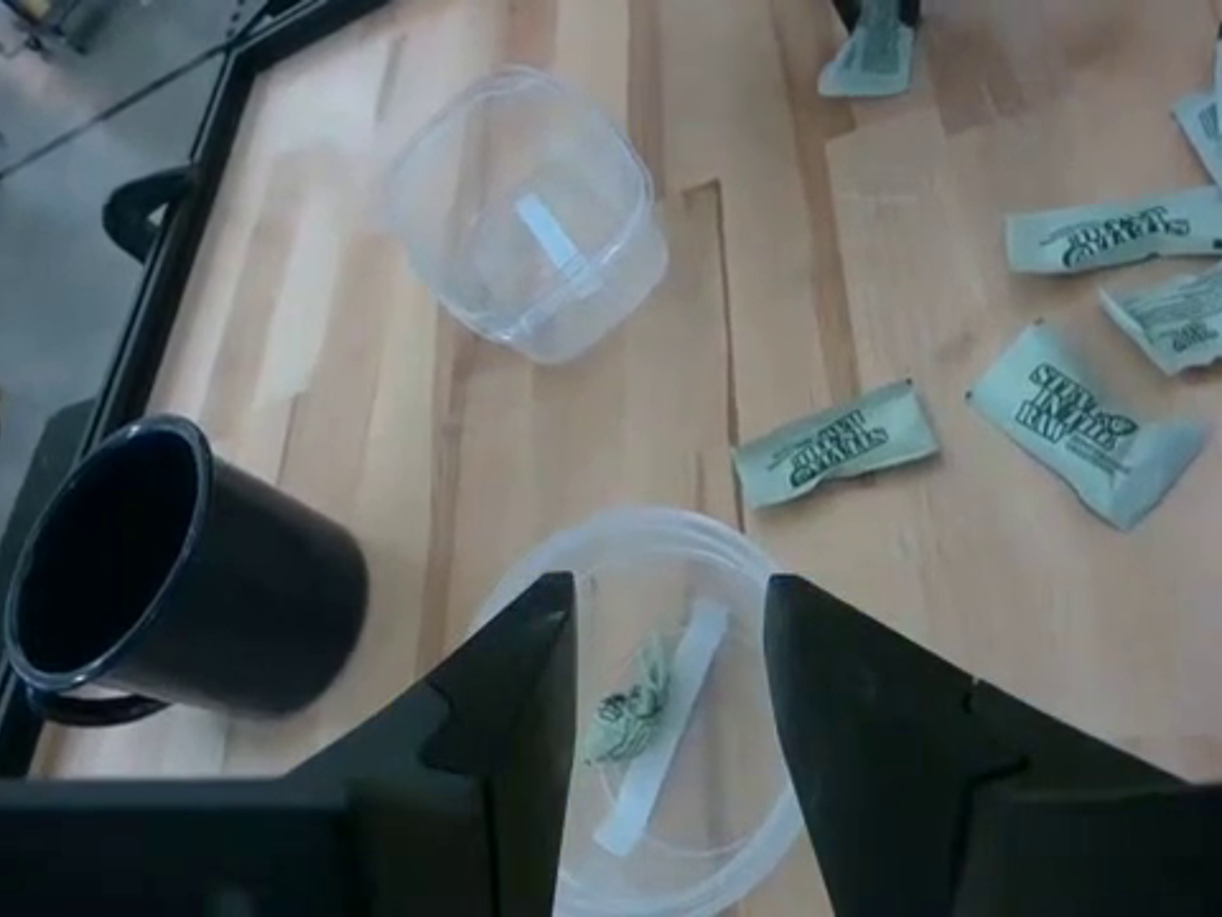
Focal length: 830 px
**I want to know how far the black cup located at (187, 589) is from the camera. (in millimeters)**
Its depth is about 262 mm.

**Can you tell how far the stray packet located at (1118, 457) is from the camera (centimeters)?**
Roughly 22.3 cm.

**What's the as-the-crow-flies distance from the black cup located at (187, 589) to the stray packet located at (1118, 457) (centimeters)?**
Close to 27.9 cm.

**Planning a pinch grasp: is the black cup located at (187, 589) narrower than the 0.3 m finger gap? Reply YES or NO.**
YES

